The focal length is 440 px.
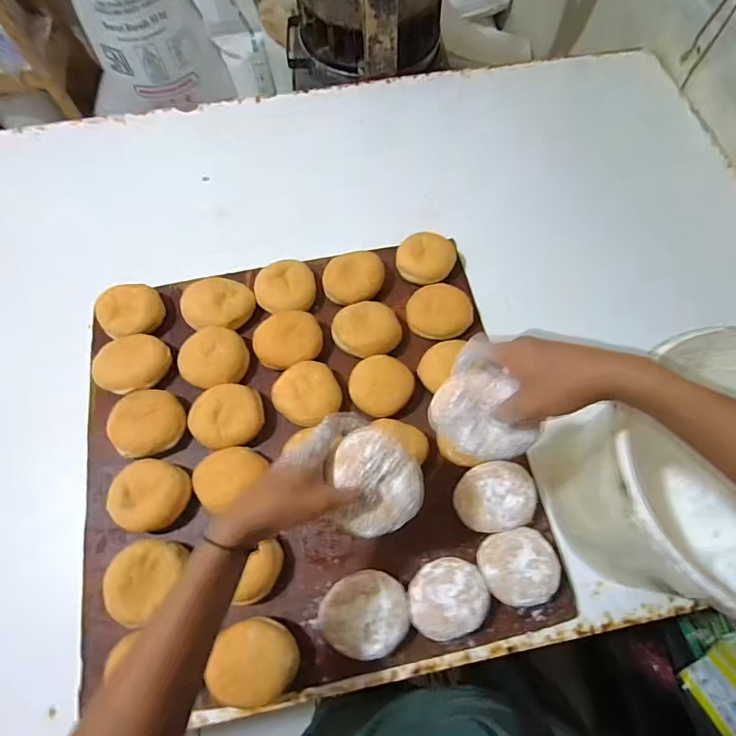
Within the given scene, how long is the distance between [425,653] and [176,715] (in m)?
0.289

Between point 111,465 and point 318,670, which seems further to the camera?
point 111,465

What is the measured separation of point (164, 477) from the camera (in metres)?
0.551

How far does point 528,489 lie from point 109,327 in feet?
2.039

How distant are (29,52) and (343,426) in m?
2.003

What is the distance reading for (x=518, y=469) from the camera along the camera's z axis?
1.769 feet

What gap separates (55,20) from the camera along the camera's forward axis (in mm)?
1686

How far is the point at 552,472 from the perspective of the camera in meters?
0.563

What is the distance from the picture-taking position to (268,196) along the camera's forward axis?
3.397ft

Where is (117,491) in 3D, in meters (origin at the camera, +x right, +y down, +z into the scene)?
(-0.305, 0.152, 0.543)

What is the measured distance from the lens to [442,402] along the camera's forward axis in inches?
15.21

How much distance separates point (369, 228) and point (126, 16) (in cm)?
118.6

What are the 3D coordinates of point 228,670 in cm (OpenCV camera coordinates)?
(-14.5, 31.4, 45.0)

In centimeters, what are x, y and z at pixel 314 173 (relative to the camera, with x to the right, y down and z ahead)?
(-12.0, -43.9, 102.9)

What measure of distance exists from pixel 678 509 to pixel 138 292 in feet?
2.440

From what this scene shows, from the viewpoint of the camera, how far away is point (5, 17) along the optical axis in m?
1.496

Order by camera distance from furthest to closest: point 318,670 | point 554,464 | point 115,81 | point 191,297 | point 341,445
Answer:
point 115,81
point 191,297
point 554,464
point 318,670
point 341,445

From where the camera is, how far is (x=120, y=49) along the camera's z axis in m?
1.552

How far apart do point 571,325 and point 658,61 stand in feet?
2.013

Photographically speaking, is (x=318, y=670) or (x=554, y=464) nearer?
(x=318, y=670)

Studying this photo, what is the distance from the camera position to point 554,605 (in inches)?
19.87

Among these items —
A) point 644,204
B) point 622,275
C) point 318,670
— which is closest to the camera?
point 318,670
